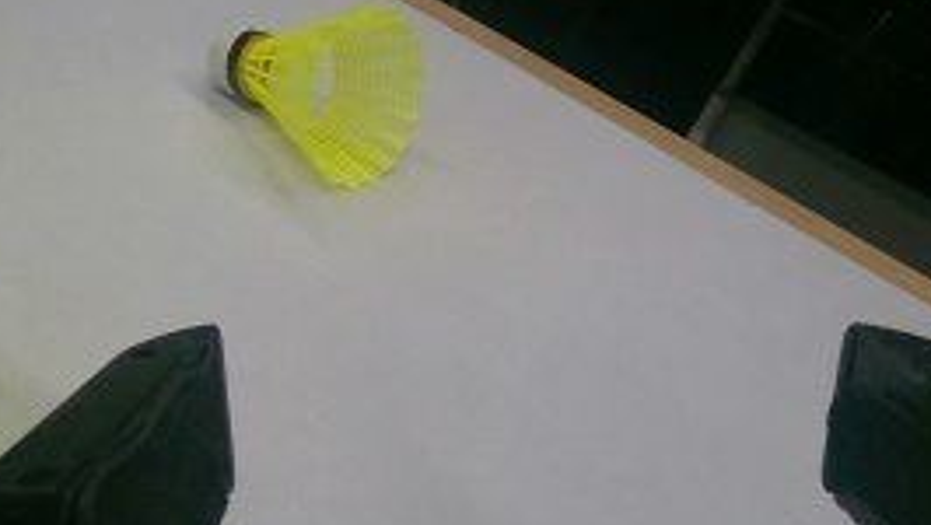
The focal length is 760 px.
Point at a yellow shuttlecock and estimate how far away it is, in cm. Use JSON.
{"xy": [334, 78], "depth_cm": 30.1}
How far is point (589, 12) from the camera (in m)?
1.62
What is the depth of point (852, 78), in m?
1.53
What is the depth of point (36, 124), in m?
0.25
